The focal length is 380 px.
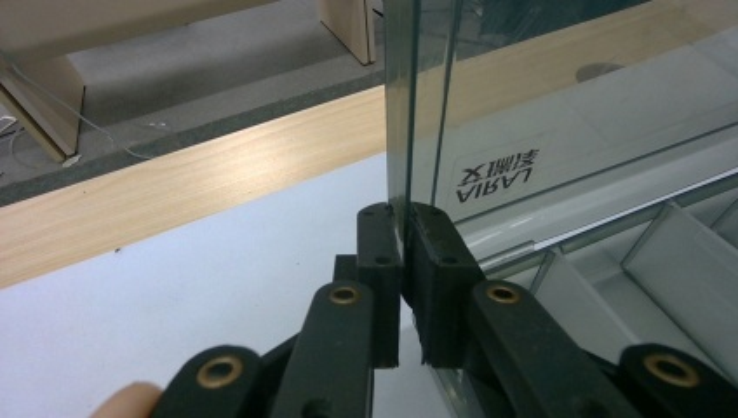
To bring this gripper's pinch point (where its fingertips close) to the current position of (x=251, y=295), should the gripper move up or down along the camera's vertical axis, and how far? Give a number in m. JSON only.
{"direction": "down", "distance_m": 0.031}

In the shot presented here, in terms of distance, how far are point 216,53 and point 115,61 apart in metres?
0.505

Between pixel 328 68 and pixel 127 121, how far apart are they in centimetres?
83.5

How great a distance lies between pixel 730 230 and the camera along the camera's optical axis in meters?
0.161

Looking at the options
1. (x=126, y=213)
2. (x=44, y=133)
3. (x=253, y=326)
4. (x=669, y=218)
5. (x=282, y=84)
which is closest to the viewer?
(x=669, y=218)

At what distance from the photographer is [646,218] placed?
0.135 m

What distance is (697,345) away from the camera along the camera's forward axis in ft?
0.457

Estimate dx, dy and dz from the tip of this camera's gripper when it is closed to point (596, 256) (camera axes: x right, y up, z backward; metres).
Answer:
(0.078, -0.011, -0.031)

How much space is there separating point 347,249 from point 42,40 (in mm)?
1455

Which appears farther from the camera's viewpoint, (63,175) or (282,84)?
(282,84)

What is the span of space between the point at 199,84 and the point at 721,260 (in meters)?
1.845

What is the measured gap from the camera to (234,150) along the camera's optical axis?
27.3cm

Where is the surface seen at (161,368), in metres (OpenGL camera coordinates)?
(-0.084, -0.064, -0.151)

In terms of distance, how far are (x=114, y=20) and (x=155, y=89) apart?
1.630ft

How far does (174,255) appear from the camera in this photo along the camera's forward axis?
18.8 centimetres

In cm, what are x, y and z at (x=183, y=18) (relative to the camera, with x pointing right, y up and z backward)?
(-62.5, 64.7, -126.7)

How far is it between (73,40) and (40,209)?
127.0 cm

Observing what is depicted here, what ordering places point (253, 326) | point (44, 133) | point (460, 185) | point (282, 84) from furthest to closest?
point (282, 84) > point (44, 133) > point (253, 326) > point (460, 185)

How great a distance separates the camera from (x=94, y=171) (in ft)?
4.194

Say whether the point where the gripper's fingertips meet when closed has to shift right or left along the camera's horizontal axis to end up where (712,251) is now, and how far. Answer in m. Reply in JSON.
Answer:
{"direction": "right", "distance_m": 0.103}

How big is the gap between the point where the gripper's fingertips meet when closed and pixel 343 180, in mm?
106

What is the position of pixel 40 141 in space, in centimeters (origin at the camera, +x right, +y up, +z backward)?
(-111.1, 23.0, -127.0)

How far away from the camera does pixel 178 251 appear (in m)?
0.189

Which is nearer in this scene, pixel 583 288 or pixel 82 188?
pixel 583 288

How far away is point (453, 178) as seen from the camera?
4.16 inches

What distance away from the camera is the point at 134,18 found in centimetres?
119.5

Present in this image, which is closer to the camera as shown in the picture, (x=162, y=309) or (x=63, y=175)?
(x=162, y=309)
